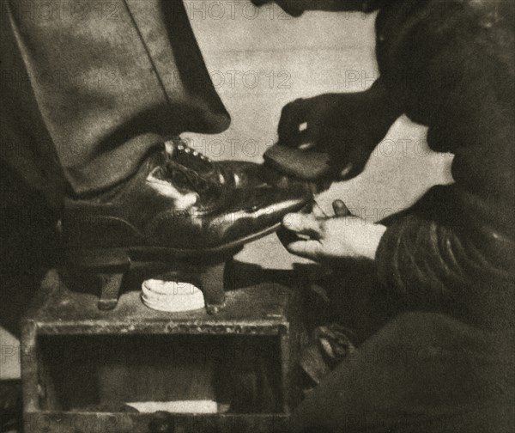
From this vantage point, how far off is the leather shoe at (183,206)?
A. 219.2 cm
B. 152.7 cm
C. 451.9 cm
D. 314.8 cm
B
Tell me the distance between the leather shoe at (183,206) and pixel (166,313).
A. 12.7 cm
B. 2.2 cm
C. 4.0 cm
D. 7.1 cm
A
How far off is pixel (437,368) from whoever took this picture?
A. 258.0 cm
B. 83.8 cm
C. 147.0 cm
C
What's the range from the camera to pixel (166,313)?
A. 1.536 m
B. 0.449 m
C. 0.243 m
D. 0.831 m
A
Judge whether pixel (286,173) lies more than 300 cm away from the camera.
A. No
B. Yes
A
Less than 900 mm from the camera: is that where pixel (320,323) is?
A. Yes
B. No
B
